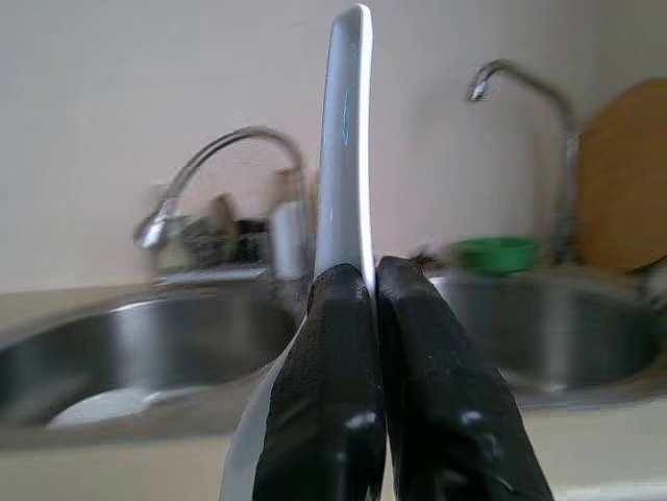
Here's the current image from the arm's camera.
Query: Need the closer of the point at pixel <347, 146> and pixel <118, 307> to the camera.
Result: point at pixel <347, 146>
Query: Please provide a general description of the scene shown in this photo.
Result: The photo shows a kitchen counter with two metal sink basins, each accompanied by a curved metal faucet, against a pale wall. Black gripper fingers extend from the bottom of the frame, with a long, smooth, whitish-grey object standing upright at the center. A green bowl-like item and a large brown board are visible on the right, while assorted blurred items stand behind the left basin.
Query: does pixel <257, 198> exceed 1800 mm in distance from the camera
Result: no
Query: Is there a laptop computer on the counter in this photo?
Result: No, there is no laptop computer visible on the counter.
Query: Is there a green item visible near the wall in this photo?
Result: Yes, a green bowl-like item is visible near the wall.
